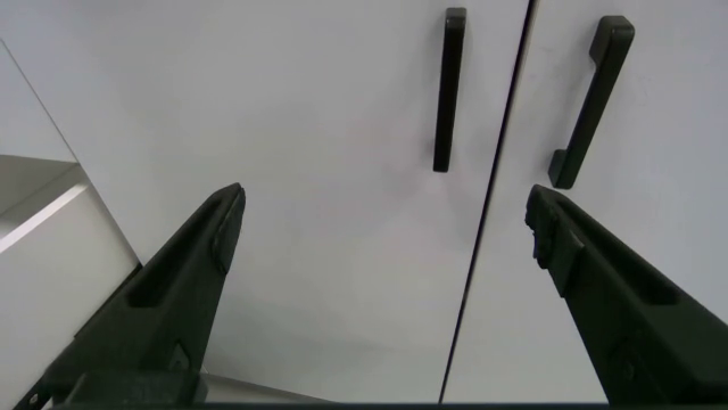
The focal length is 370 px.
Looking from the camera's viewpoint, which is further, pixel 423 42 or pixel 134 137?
pixel 134 137

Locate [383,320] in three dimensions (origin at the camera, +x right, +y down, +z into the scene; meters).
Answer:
(0.025, 0.129, 0.414)

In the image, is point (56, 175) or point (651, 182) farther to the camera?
point (56, 175)

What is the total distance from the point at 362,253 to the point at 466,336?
5.70 inches

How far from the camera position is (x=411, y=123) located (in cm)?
26.1

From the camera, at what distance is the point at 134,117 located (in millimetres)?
320

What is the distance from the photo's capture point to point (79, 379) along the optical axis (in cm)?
5.9

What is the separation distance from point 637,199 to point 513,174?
3.28 inches

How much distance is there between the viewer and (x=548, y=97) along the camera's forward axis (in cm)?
22.4

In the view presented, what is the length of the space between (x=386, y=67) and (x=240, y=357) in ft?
1.734

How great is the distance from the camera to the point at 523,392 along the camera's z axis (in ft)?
1.376

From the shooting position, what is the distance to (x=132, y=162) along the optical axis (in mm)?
357

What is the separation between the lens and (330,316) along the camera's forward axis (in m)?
0.440

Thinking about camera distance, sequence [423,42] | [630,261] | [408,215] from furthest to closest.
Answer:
[408,215]
[423,42]
[630,261]

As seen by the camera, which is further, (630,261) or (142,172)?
(142,172)

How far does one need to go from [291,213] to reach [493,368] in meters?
0.278

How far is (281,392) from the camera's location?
0.643m

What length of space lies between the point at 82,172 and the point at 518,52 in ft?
1.389

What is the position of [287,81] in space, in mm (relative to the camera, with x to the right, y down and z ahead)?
(-54, -90, 268)

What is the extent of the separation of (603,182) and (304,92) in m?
0.217

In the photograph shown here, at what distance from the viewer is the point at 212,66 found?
272 mm

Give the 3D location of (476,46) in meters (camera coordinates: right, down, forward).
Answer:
(0.068, -0.094, 0.218)

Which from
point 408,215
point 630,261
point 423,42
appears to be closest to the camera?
point 630,261
